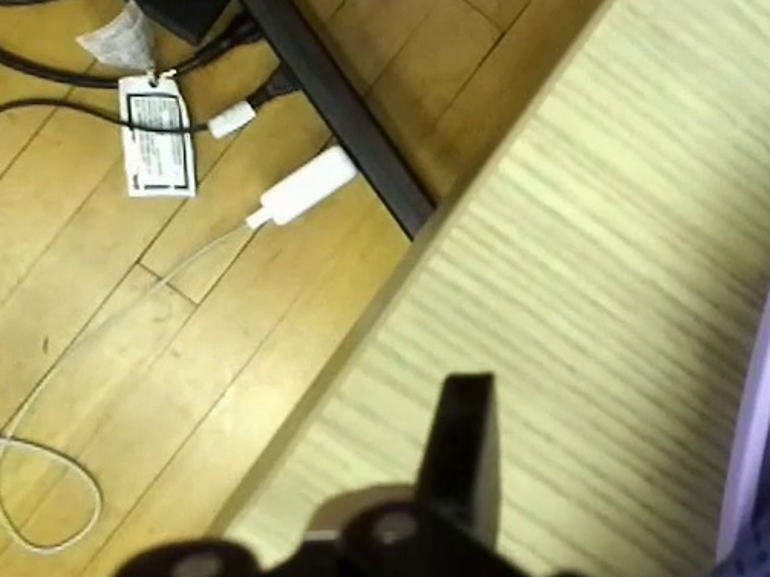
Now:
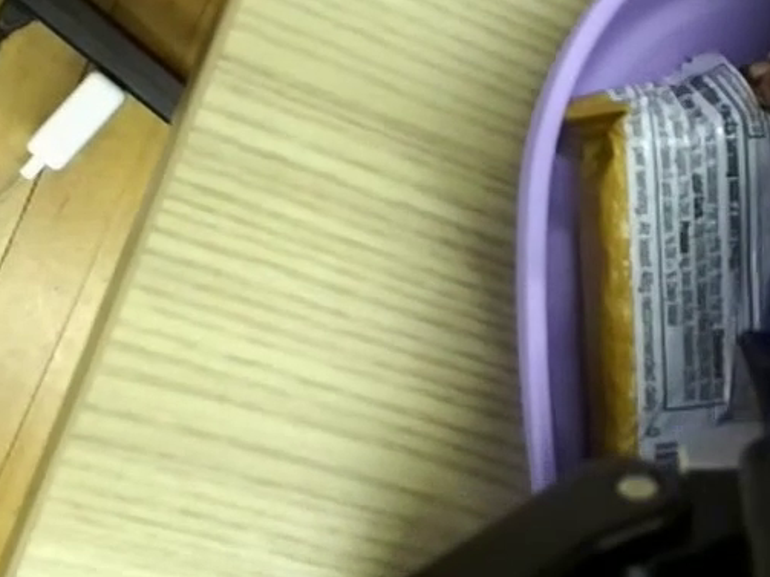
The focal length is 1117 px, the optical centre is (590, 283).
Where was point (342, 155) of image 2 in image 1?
[612, 226]
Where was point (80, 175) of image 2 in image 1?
[297, 234]
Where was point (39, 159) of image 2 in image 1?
[266, 212]
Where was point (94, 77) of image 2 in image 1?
[333, 150]
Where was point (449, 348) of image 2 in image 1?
[661, 429]
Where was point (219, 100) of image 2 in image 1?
[523, 154]
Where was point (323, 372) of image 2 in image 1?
[544, 420]
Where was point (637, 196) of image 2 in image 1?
out of view
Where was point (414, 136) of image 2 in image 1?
[676, 224]
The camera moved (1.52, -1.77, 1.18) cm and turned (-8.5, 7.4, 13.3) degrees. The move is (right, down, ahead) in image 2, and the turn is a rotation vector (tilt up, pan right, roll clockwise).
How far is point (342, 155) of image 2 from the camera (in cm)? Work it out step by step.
Match in image 1: (612, 226)
Lens distortion: small
With the camera's turn undone = (612, 226) rotated by (8.5, -7.4, -13.3) degrees = (434, 71)
Disparity in x = 434 - 342 = 92 px
Pixels from centre = 434 - 590 = -156 px
Depth = (focal length * move right - pixels from centre * move ahead) / disparity = (1117 * 1.52 - (-156) * 1.18) / 92 = (1697.84 - (-184.08)) / 92 = 1881.92 / 92 = 20.5 cm
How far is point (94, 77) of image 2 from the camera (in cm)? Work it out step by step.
Match in image 1: (333, 150)
Lens distortion: small
With the camera's turn undone = (333, 150) rotated by (8.5, -7.4, -13.3) degrees = (122, 55)
Disparity in x = 122 - 94 = 28 px
Pixels from centre = 122 - 590 = -468 px
Depth = (focal length * move right - pixels from centre * move ahead) / disparity = (1117 * 1.52 - (-468) * 1.18) / 28 = (1697.84 - (-552.24)) / 28 = 2250.08 / 28 = 80.4 cm
